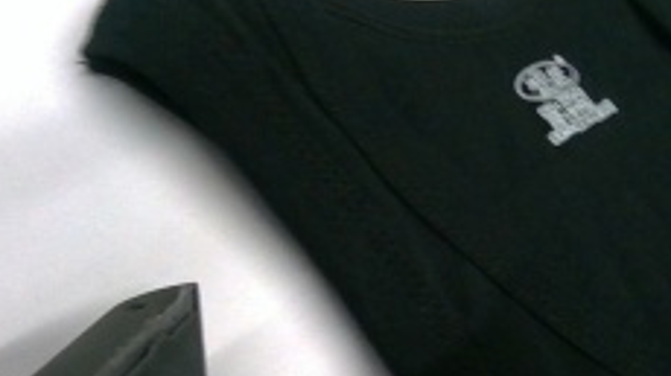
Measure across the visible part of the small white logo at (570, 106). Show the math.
Actual size ≈ 2.3 cm
Edge pixels: (541, 63), (587, 130)
Size in the image = √((587 - 541)² + (130 - 63)²) = 81 px
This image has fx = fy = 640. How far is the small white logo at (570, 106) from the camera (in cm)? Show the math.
Depth = focal length × actual size / size in the image = 640 × 2.3 / 81 = 18.2 cm
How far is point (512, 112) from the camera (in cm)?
16.4
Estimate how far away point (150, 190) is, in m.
0.122
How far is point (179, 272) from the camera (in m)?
0.117
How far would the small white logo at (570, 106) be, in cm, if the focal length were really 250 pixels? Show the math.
Depth = focal length × actual size / size in the image = 250 × 2.3 / 81 = 7.1 cm
